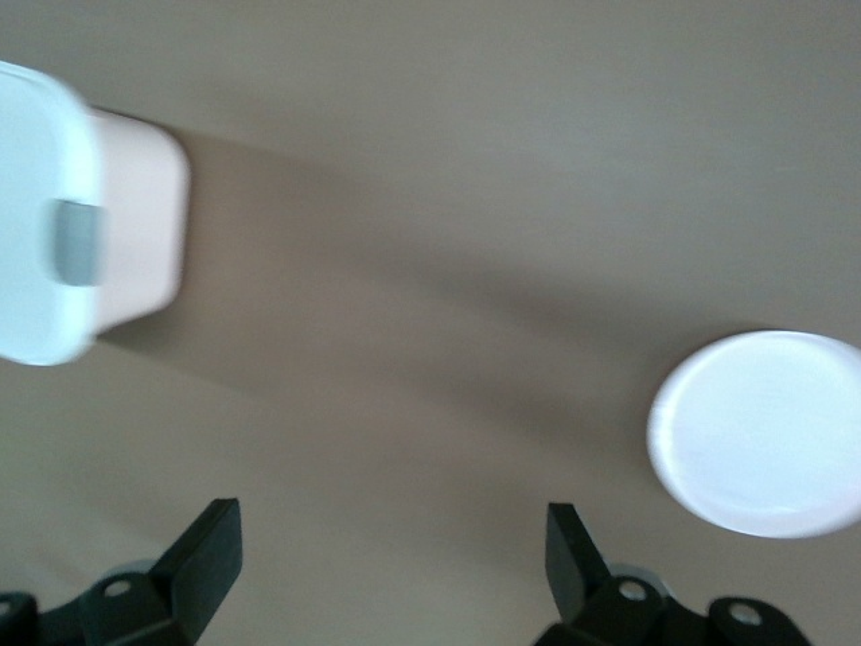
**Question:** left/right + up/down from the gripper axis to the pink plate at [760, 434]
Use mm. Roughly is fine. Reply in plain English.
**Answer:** You'd move 297 millimeters right and 67 millimeters down.

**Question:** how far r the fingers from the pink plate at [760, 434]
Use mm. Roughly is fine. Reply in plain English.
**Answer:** Around 410 millimeters to the pink plate at [760, 434].

